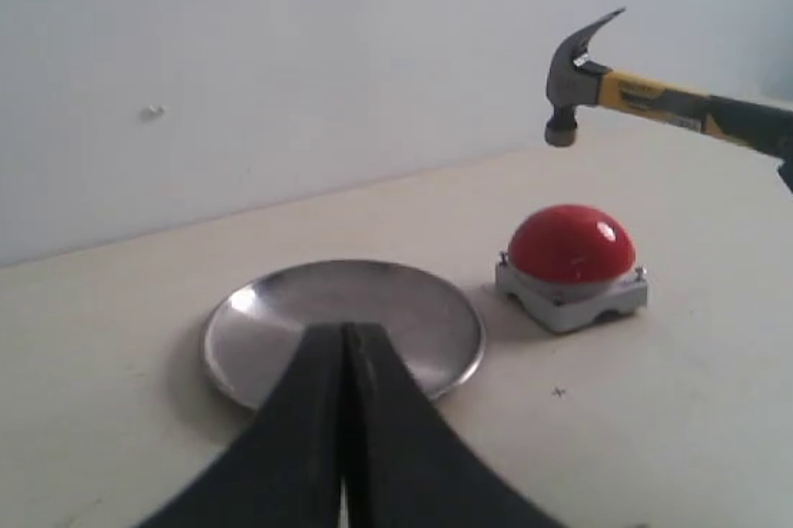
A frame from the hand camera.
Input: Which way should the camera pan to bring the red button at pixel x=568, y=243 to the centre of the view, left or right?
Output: right
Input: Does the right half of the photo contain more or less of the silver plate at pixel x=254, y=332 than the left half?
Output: less
